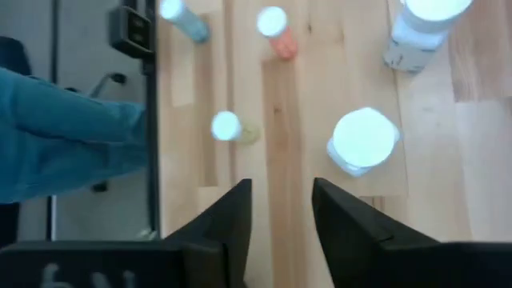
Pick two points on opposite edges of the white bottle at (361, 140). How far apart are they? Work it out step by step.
Real size ≈ 3.9 cm
Opposite edges: (340, 119), (382, 162)
Size in pixels = √((382 - 340)² + (162 - 119)²) = 60 px
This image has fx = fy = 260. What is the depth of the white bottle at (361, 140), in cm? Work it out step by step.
Distance = focal length · real size / size in pixels = 260 · 3.9 / 60 = 16.9 cm
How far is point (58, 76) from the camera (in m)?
1.64
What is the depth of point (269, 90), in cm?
28.5
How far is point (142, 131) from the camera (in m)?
0.97
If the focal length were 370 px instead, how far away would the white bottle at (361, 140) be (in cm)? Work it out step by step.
Distance = focal length · real size / size in pixels = 370 · 3.9 / 60 = 24.1 cm
